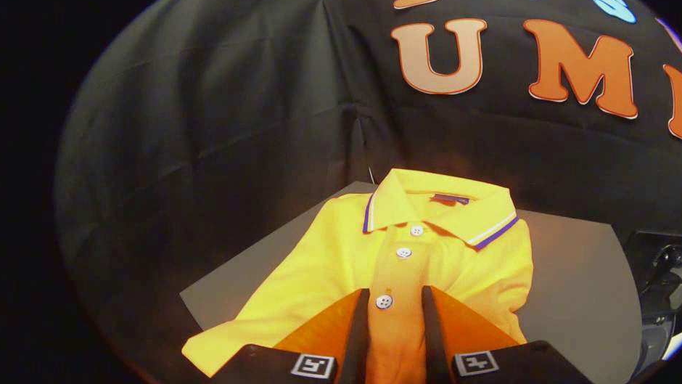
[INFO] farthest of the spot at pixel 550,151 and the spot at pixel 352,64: the spot at pixel 352,64
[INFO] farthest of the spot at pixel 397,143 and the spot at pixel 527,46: the spot at pixel 397,143
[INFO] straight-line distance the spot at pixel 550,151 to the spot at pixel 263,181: 867 mm
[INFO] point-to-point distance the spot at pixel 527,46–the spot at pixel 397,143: 622 mm
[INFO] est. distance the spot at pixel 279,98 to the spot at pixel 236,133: 177 mm
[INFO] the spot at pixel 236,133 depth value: 592 mm
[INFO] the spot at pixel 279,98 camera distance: 645 mm
